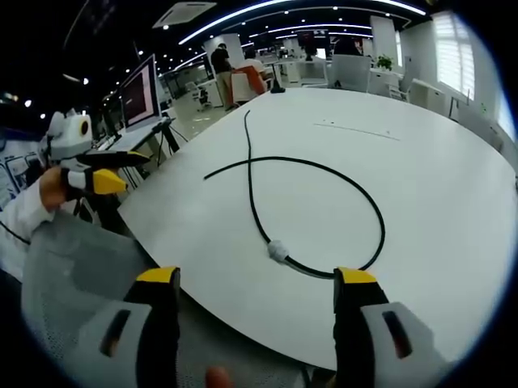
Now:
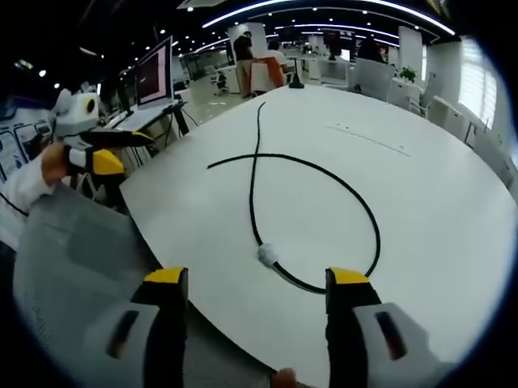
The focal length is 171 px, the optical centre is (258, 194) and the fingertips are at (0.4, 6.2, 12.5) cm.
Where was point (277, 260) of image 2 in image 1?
[288, 254]
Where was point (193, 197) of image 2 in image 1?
[194, 209]
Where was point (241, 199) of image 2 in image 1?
[242, 203]
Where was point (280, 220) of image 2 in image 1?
[284, 217]
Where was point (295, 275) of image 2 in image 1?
[308, 266]
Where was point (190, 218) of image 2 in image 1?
[195, 229]
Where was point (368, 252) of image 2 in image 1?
[374, 238]
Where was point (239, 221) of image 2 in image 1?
[243, 223]
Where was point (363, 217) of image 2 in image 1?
[365, 206]
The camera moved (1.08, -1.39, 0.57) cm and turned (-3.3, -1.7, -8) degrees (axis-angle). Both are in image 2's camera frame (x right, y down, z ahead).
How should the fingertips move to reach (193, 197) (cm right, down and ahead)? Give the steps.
Same point in image 1: (194, 209)
Lens distortion: small
Without the rotation = (194, 209) rotated by (3.3, 1.7, 8) degrees = (199, 190)
Parallax in y = 190 - 197 = -7 px, too small to triangulate
Estimated depth: about 34.5 cm
Right of the camera: about -13.9 cm
Down from the camera: about 0.7 cm
Offset = (right, down, depth) - fingertips = (-13.9, 0.7, 34.5) - (0.4, 6.2, 12.5) = (-14.3, -5.5, 22.0) cm
Would the fingertips close on that exact spot? no
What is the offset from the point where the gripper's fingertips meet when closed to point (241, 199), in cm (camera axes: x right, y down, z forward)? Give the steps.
Same point in image 1: (242, 203)
Lens distortion: small
Without the rotation = (242, 203) rotated by (3.3, 1.7, 8) degrees = (247, 191)
Parallax in y = 191 - 199 = -8 px, too small to triangulate
Estimated depth: about 32.3 cm
Right of the camera = (x - centre x) * depth / focal length = (241 - 258) * 32.3 / 171 = -3.2 cm
Down from the camera = (y - centre y) * depth / focal length = (199 - 194) * 32.3 / 171 = 0.9 cm
Offset = (right, down, depth) - fingertips = (-3.2, 0.9, 32.3) - (0.4, 6.2, 12.5) = (-3.6, -5.3, 19.8) cm
Would the fingertips close on that exact spot? no
